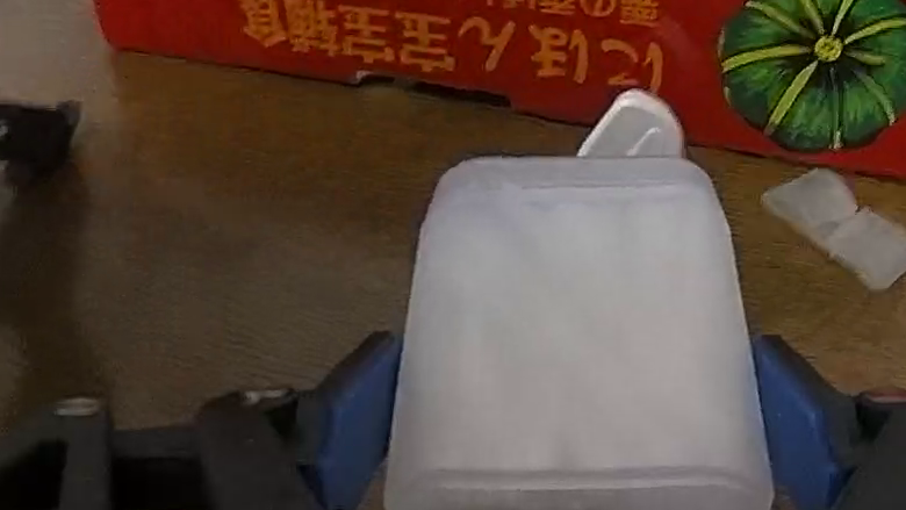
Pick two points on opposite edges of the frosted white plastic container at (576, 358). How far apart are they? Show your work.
True size ≈ 4.9 cm
Edge pixels: (400, 375), (753, 373)
Size in pixels = √((753 − 400)² + (375 − 373)²) = 353 px
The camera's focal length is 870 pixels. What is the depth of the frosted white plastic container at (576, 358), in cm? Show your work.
Distance from the camera = focal length × true size / size in pixels = 870 × 4.9 / 353 = 12.1 cm
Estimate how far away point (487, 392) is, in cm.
11.2
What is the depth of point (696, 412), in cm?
11.0
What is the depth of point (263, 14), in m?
0.291
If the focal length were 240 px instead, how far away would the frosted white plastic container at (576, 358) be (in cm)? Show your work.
Distance from the camera = focal length × true size / size in pixels = 240 × 4.9 / 353 = 3.3 cm
